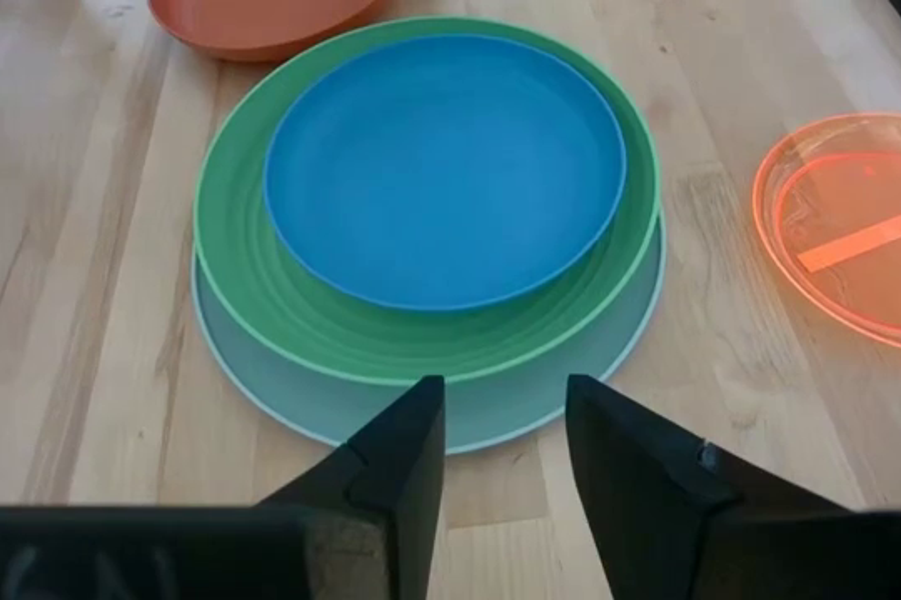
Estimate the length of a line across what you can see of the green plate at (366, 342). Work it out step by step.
Actual size ≈ 24.4 cm
Edges: (196, 200), (656, 200)
Apparent size = 656 - 196 = 460 px
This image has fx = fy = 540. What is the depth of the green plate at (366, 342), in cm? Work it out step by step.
Distance from the camera = focal length · actual size / apparent size = 540 · 24.4 / 460 = 28.6 cm
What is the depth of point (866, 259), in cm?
29.0
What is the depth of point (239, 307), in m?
0.26
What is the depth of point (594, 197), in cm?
27.6
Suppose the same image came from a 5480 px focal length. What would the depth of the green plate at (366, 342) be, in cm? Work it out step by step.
Distance from the camera = focal length · actual size / apparent size = 5480 · 24.4 / 460 = 290.7 cm
